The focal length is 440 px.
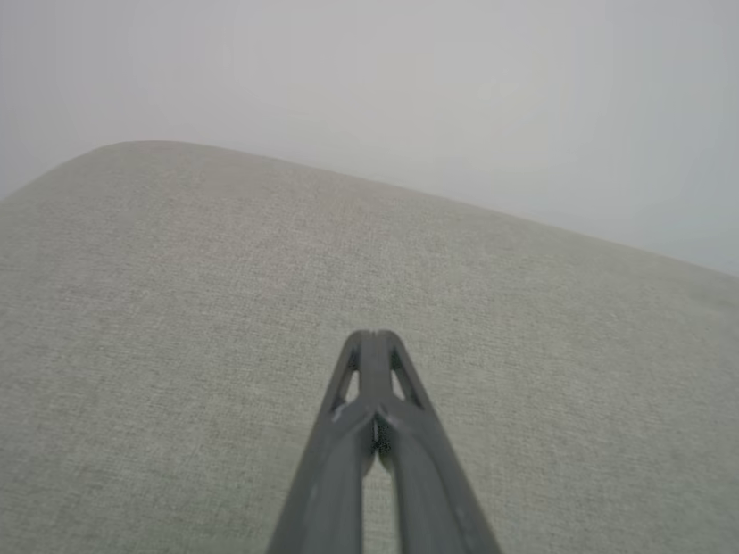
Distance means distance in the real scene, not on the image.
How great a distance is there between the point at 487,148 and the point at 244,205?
37.0cm

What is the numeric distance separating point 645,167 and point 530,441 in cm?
53.1

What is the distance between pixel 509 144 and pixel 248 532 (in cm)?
55.1

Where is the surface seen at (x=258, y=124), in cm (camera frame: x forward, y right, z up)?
(59.5, -15.3, 20.8)

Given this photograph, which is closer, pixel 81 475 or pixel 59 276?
pixel 81 475

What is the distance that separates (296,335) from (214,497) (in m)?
0.091

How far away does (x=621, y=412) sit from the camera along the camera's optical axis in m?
0.236

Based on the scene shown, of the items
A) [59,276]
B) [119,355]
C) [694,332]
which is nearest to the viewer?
[119,355]

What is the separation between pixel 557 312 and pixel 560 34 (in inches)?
15.05

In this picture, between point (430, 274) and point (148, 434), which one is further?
point (430, 274)

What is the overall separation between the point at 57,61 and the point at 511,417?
701mm

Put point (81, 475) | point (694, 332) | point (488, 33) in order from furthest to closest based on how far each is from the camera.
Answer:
point (488, 33) > point (694, 332) > point (81, 475)

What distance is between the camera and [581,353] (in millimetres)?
269

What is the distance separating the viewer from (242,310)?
249mm

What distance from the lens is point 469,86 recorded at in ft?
1.790

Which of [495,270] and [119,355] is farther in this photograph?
[495,270]

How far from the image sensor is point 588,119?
21.92 inches

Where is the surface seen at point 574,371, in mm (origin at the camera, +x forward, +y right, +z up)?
(255, 119, -56)

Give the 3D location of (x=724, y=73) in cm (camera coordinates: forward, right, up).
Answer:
(51.2, 43.2, 24.9)

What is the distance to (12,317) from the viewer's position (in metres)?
0.224

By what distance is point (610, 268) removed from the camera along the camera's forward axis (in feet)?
1.225

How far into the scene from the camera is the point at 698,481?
212mm

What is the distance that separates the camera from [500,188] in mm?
619
